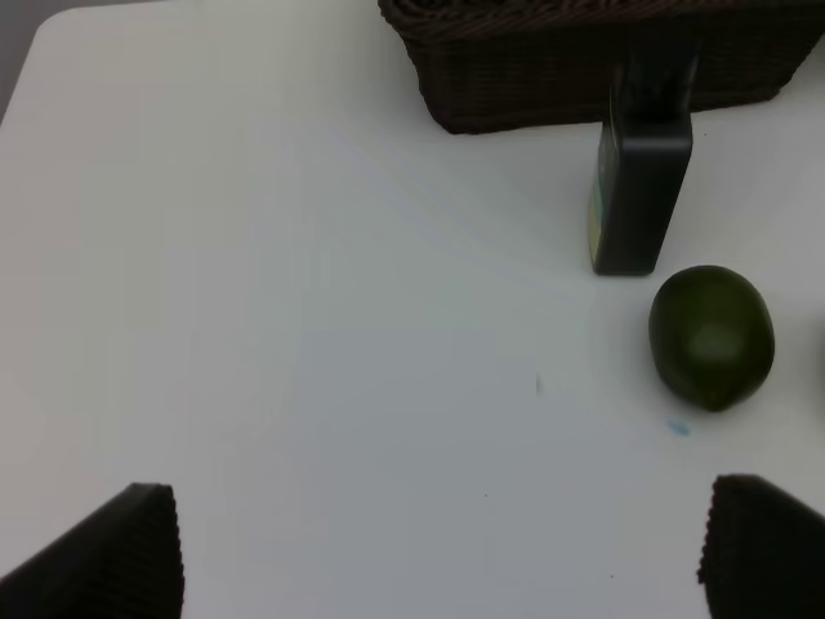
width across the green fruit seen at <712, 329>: 2.2 in
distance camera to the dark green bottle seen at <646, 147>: 14.5 in
